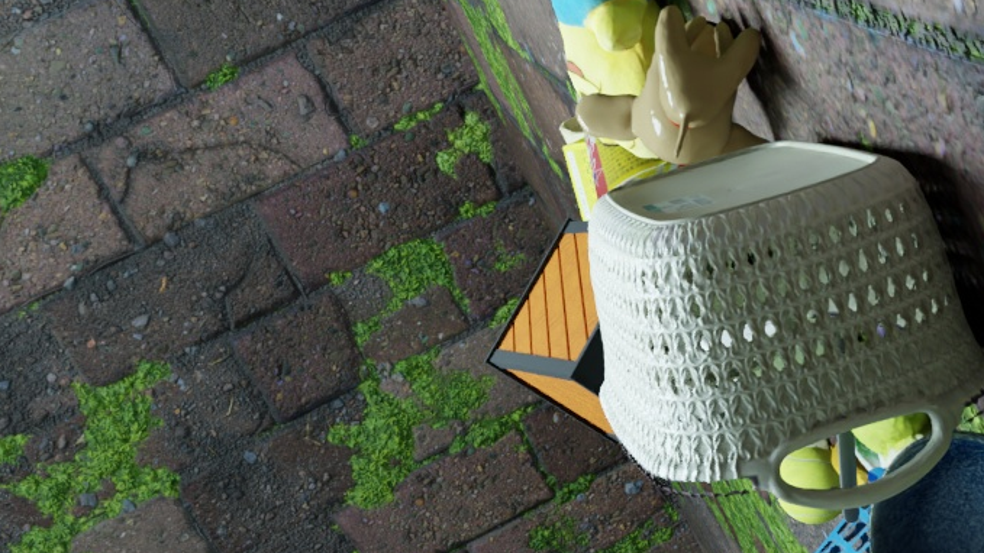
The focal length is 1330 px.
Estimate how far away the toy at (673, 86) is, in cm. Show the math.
Opposite edges: (581, 131), (749, 131)
Physical span ≈ 10.2 cm
Apparent span = 749 - 581 = 168 px
Distance = focal length · physical span / apparent span = 1330 · 10.2 / 168 = 80.7 cm
